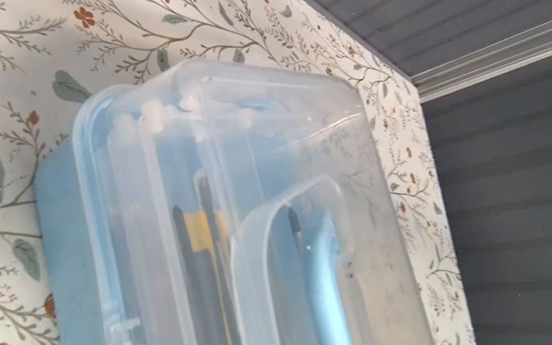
Input: Guess how far pixel (27, 35) is from the lens. In meters, please. Roughly is fine. Use a full sentence.
Output: Pixel (27, 35) appears at a camera distance of 0.20 meters.
Input: Find the depth of pixel (31, 279). In meters, please. Roughly is fine. Use a full sentence.
Output: Along the camera's viewing axis, pixel (31, 279) is 0.18 meters out.
Input: Tell me the distance between pixel (13, 279) and pixel (440, 314). In meters, please. Roughly is fine. Use a full sentence.
Output: The distance separating pixel (13, 279) and pixel (440, 314) is roughly 0.55 meters.
Input: How far from the camera would you say pixel (13, 279) is, in meters? Roughly is fine. Use a full sentence.
Output: In this image, the depth of pixel (13, 279) is roughly 0.17 meters.
Input: Which is at less depth: pixel (341, 16) or pixel (94, 167)? Use a full sentence.
Output: Of pixel (94, 167) and pixel (341, 16), the one nearer the lens is pixel (94, 167).
Input: Pixel (368, 70) is how far from the camera, in meters? Roughly is fine. Use a full sentence.
Output: Pixel (368, 70) is at a depth of 0.63 meters.
Input: How far from the camera would you say pixel (440, 314) is, in meters? Roughly is fine. Use a full sentence.
Output: From the look of it, pixel (440, 314) is 0.60 meters from the camera.
